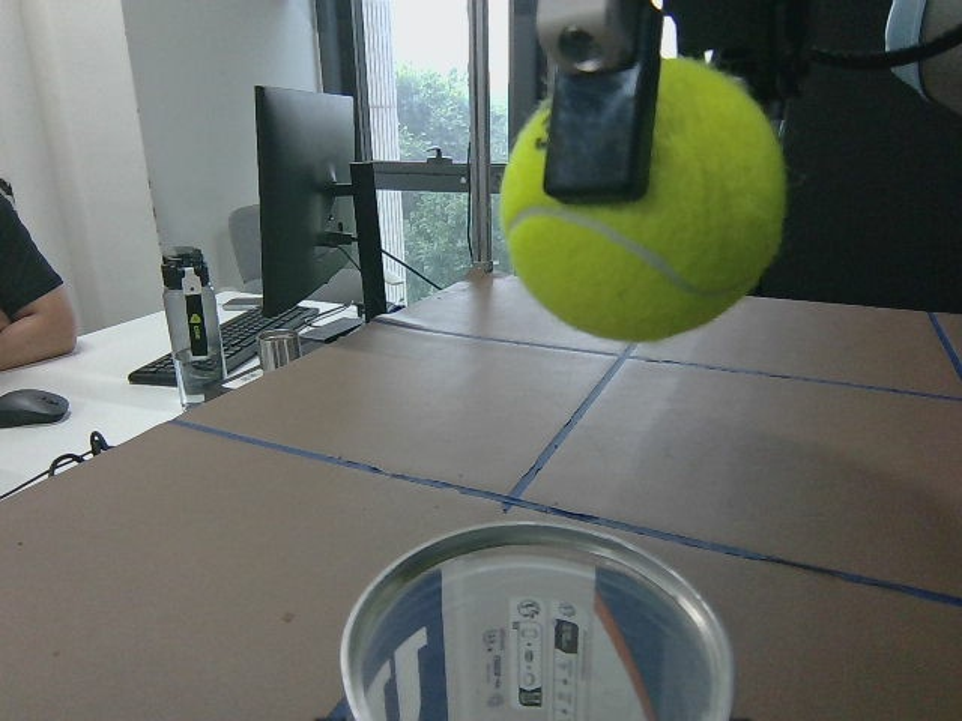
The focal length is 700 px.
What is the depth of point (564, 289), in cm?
20.1
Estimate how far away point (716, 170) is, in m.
0.180
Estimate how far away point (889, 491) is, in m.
0.606
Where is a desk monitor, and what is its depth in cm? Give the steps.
Location: (305, 128)
Opposite edges: (303, 92), (311, 293)
Size in pixels = √((311 - 303)² + (293 - 92)²) = 201 px
Physical size ≈ 31.3 cm
Distance from the camera = focal length × physical size / size in pixels = 700 × 31.3 / 201 = 109.0 cm
